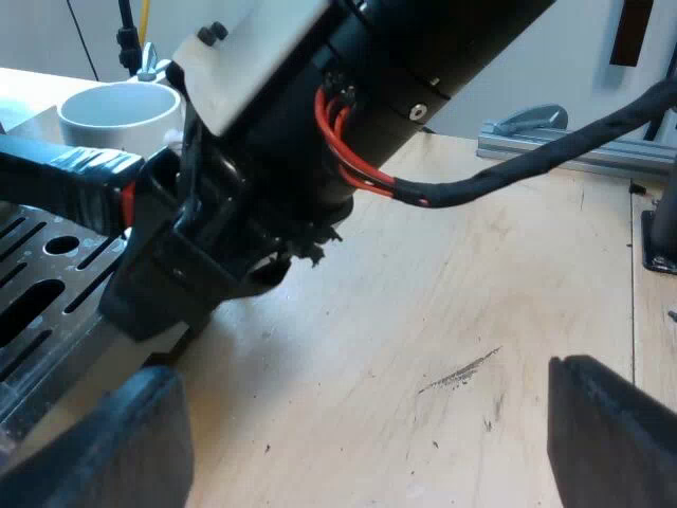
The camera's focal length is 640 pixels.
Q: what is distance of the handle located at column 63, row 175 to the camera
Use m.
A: 0.23 meters
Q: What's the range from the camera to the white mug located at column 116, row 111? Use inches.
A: 19 inches
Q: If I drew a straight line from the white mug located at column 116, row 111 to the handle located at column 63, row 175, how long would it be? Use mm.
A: 267 millimeters
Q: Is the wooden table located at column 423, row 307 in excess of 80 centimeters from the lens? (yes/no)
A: no
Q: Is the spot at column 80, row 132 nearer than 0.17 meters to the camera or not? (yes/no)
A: no
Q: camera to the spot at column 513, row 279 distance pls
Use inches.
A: 17 inches
